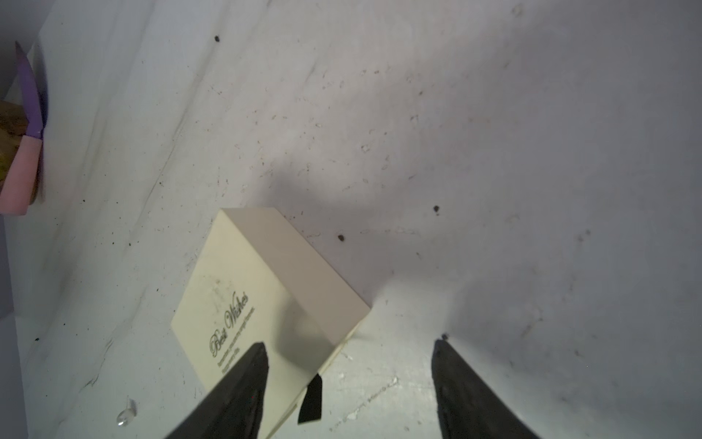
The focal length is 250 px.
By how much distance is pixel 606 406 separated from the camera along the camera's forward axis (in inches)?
3.31

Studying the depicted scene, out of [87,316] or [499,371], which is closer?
[499,371]

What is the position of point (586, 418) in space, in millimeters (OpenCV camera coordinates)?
(84, 67, 87)

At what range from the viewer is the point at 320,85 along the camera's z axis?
0.130m

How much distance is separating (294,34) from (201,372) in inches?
7.04

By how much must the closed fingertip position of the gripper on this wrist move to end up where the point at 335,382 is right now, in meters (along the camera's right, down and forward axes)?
(-0.007, 0.035, 0.040)

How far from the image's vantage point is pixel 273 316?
0.352ft

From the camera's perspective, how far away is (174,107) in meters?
0.193

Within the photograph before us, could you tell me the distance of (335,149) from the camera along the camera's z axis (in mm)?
128

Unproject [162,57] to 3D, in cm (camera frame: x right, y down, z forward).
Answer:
(-14.8, -11.8, 19.8)

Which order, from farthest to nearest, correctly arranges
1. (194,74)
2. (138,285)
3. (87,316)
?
1. (87,316)
2. (138,285)
3. (194,74)

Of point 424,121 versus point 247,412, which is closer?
point 247,412

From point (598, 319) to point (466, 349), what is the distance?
0.147 ft

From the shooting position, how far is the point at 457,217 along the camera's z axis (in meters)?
0.103

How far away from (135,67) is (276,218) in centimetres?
21.0

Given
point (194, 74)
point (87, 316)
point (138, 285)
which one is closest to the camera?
point (194, 74)

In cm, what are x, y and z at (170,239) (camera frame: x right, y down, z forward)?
(-14.6, 1.9, 20.4)

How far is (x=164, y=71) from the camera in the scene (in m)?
0.197

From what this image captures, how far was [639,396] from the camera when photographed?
80 millimetres

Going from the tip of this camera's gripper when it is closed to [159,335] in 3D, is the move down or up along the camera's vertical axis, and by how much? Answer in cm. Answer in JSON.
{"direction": "down", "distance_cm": 4.8}

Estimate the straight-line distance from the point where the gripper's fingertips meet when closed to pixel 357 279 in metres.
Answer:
0.037

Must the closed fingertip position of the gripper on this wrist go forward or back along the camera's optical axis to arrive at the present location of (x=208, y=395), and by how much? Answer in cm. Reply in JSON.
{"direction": "back", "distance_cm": 2.6}

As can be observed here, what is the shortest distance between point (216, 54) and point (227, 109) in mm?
37

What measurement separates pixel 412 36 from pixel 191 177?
172 millimetres

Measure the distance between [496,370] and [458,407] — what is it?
0.035 meters

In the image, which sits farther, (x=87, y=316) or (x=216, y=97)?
(x=87, y=316)

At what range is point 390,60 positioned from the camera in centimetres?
11.3
